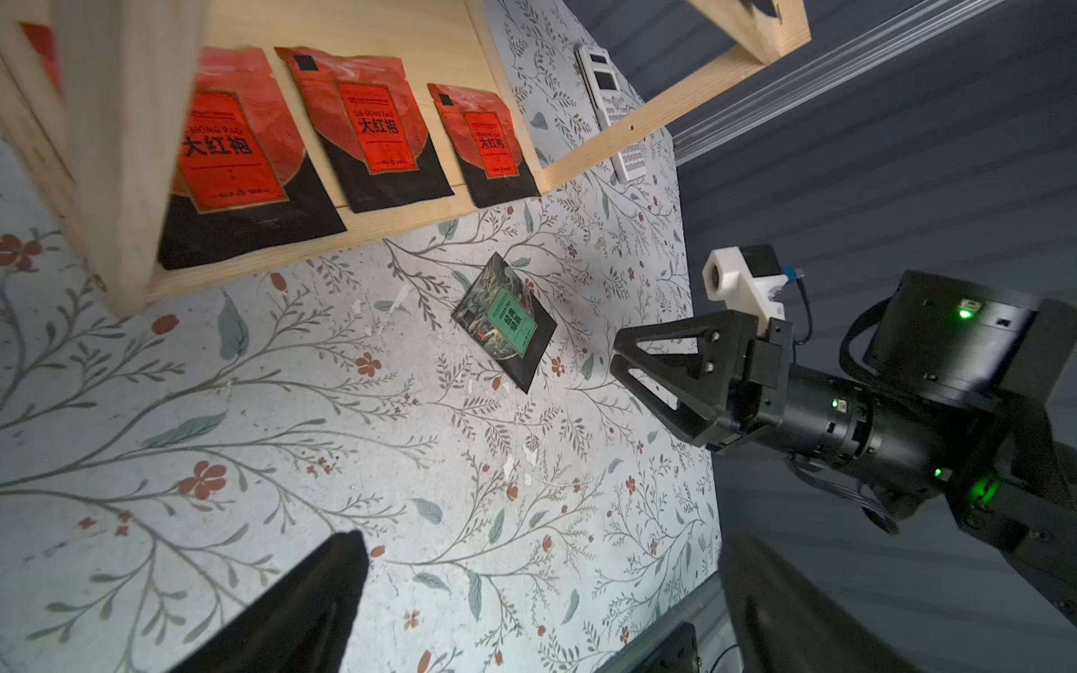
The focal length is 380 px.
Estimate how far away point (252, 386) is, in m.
0.185
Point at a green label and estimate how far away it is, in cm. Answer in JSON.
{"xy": [506, 314], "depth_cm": 31.5}
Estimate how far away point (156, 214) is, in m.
0.087
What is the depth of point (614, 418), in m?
0.417
